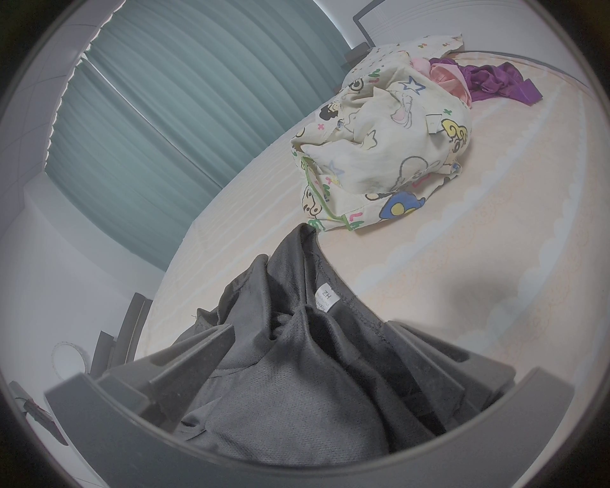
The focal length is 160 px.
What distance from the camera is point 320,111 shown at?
20.5 centimetres

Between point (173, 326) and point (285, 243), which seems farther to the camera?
point (173, 326)

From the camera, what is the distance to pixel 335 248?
0.521 feet

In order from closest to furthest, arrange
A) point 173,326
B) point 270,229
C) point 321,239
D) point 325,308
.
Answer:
point 325,308 → point 321,239 → point 270,229 → point 173,326

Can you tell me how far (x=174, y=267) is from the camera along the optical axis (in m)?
0.647

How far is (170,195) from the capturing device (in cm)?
138.1

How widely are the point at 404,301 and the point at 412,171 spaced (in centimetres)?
9.4

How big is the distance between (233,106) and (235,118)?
0.102 m

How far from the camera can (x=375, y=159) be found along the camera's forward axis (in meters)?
0.108

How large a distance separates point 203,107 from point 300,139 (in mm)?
1536

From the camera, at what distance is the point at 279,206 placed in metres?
0.289

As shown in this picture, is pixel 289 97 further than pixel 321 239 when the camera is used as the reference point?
Yes

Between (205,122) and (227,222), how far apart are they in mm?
1304

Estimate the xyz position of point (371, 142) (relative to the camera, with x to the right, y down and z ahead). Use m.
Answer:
(0.052, -0.079, 0.111)

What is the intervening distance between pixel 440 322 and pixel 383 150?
0.395 ft

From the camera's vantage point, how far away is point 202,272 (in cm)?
35.1

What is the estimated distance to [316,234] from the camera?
183 millimetres

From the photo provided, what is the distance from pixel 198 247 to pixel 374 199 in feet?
1.913

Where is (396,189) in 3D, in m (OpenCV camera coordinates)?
(0.075, -0.044, 0.119)

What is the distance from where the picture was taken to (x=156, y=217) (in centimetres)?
147.7

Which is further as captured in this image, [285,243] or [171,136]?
[171,136]

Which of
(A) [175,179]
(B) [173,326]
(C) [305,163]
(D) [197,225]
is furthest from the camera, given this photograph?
(A) [175,179]

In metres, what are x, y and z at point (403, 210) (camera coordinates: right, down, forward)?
(0.084, -0.029, 0.124)
